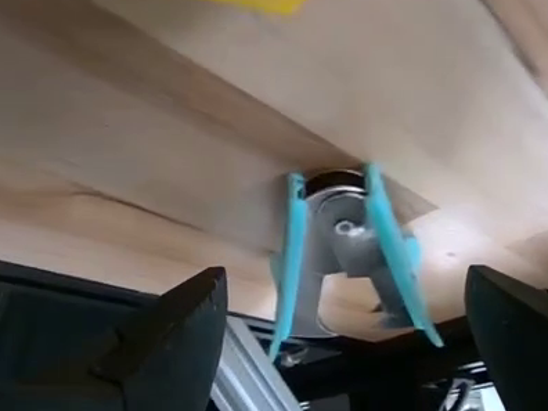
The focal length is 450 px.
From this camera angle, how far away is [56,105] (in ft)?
0.26

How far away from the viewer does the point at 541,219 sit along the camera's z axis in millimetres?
115

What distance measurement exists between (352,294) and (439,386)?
0.07m

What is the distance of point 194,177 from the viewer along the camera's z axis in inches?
3.84

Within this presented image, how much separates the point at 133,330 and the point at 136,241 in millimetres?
51

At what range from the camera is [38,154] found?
9.1 centimetres

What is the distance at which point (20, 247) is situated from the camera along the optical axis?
0.12m

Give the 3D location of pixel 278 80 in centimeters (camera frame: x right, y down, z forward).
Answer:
(0.1, -2.1, 7.4)

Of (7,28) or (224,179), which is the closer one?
(7,28)

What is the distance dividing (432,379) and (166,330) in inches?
6.23

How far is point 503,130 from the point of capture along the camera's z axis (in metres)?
0.09

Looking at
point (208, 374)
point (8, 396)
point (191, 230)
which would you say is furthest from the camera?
point (191, 230)

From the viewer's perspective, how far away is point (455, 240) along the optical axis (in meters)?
0.12

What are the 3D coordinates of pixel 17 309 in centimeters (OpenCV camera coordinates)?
(-8.1, 3.3, 14.8)

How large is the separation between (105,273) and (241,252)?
4.3cm

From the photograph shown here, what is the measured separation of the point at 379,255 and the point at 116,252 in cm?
7.2

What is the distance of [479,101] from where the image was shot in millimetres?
78

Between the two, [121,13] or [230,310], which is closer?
[121,13]

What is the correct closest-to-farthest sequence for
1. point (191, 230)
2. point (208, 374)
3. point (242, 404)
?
point (208, 374) < point (191, 230) < point (242, 404)

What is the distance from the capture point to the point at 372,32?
0.218 feet

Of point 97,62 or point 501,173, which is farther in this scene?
point 501,173

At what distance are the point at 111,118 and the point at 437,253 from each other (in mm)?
98

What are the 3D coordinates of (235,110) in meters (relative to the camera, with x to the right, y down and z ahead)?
(-0.007, -0.017, 0.080)
